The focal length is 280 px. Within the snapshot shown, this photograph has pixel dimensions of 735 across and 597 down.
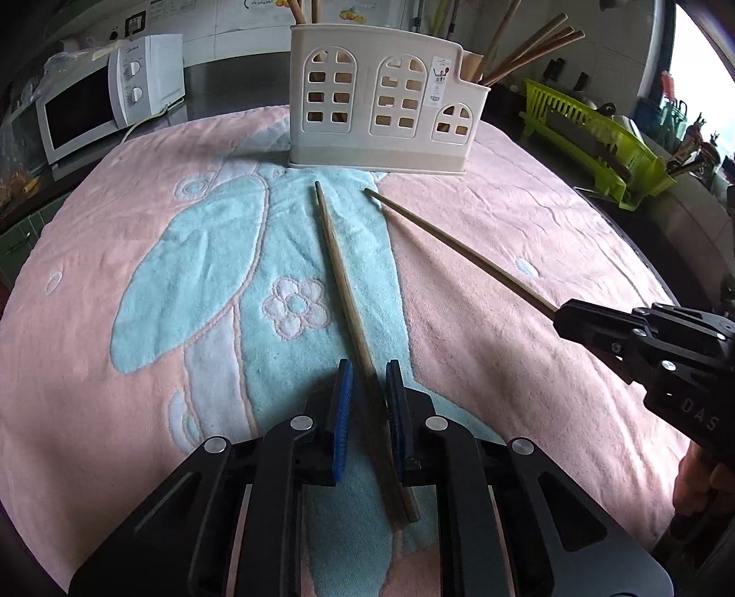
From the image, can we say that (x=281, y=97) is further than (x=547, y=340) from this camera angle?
Yes

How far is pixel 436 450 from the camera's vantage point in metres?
0.071

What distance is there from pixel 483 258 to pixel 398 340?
7.6 centimetres

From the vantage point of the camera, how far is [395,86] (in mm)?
197

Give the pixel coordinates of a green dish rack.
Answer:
(592, 128)

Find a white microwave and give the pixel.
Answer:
(96, 101)

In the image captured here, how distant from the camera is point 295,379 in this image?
12.4 centimetres

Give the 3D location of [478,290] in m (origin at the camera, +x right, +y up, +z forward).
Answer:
(0.070, 0.004, 0.174)

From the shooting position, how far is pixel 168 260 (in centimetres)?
15.5

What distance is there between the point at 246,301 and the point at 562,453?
194 millimetres

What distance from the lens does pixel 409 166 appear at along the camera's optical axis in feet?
0.865

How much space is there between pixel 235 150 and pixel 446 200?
0.797 ft

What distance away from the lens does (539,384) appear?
0.443 ft

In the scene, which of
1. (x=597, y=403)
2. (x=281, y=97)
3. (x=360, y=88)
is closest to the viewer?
(x=597, y=403)

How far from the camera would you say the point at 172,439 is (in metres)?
0.093

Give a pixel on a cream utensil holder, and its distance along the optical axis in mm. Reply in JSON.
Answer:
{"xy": [386, 98], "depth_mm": 206}

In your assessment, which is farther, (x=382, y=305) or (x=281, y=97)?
(x=281, y=97)

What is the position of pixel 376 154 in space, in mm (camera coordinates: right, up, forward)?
(6, 137, 248)

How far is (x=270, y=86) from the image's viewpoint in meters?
0.678

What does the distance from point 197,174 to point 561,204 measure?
42.9 centimetres
